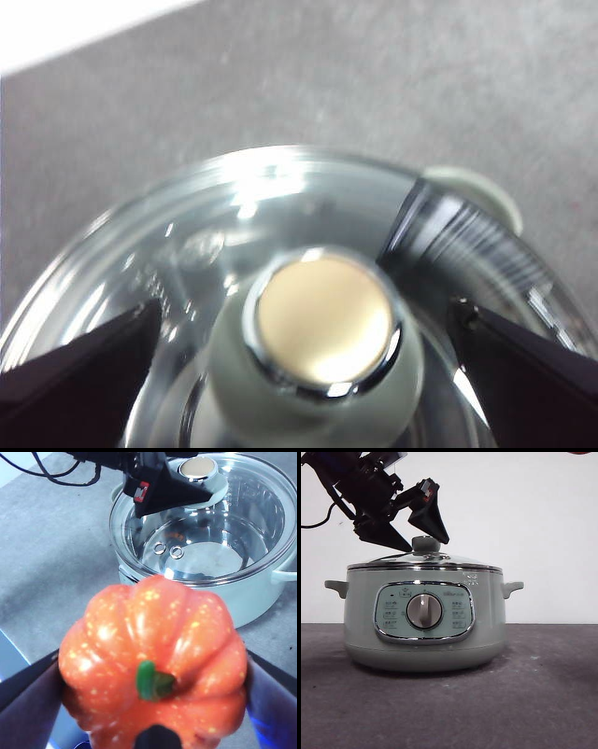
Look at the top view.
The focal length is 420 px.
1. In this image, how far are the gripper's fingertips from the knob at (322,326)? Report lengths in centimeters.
Roughly 0.8 centimeters.
